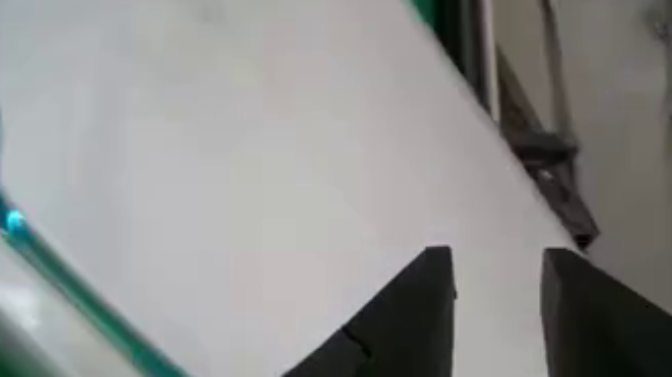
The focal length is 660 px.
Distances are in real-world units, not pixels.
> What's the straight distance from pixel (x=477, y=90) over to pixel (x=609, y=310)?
Roughly 262 millimetres.
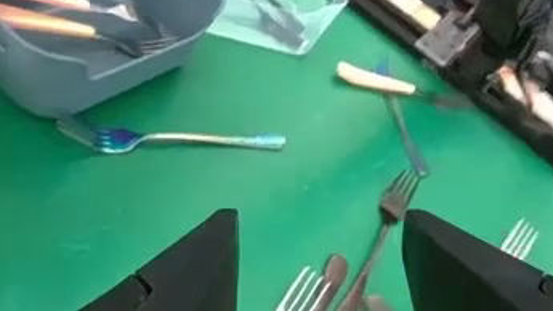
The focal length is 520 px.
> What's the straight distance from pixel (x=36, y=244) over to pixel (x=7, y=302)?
Roughly 42 millimetres.
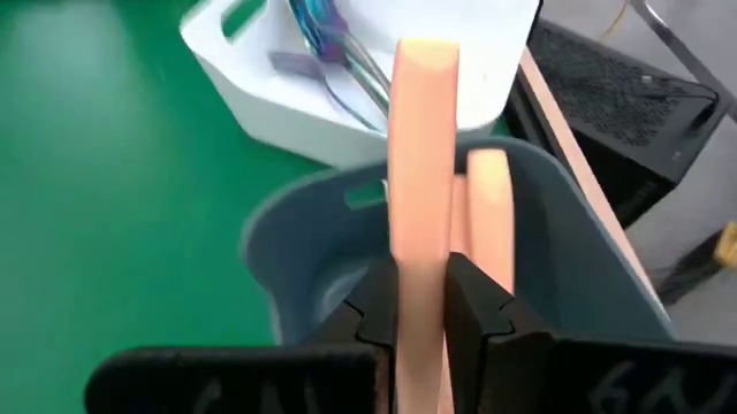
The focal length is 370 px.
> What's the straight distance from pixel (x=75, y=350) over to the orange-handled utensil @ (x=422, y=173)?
Roughly 234 millimetres.
